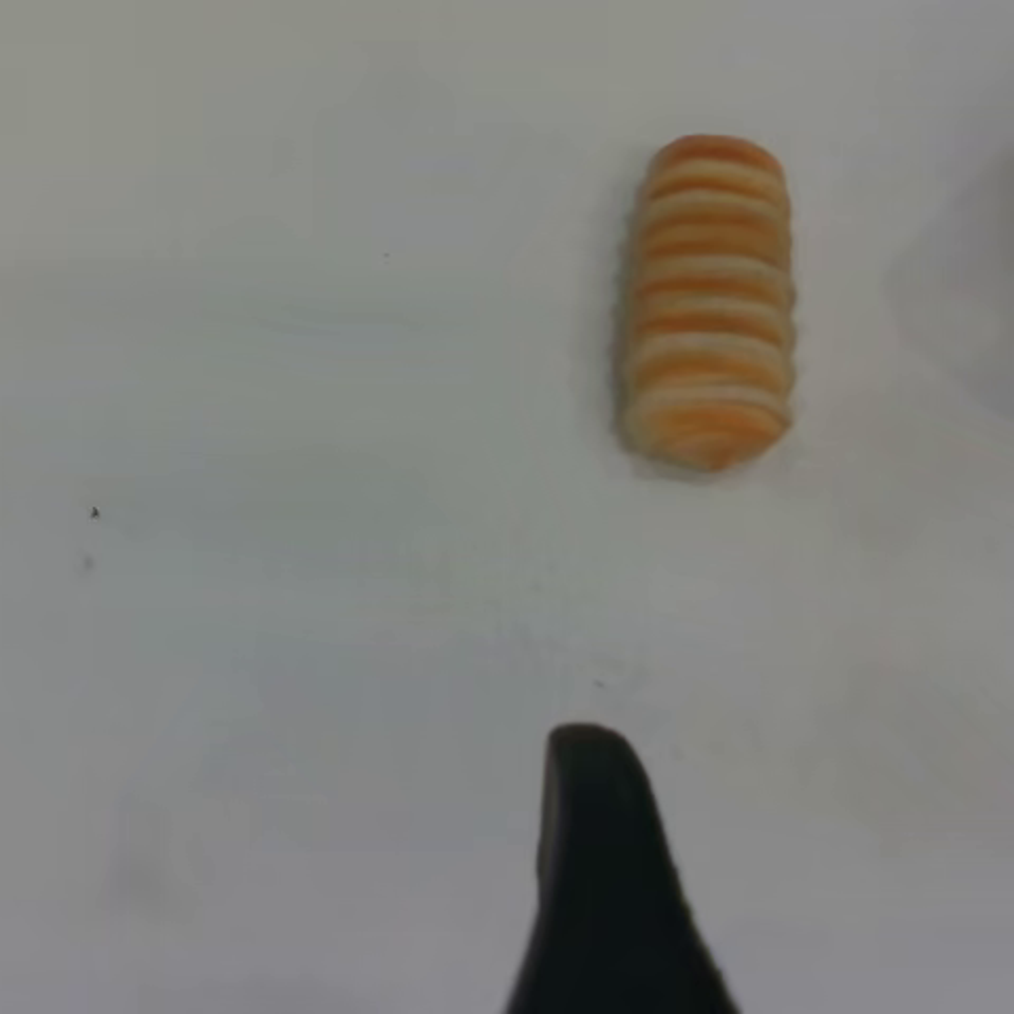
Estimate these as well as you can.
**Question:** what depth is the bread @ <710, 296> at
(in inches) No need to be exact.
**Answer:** Roughly 19 inches.

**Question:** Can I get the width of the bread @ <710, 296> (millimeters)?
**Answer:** Roughly 65 millimeters.

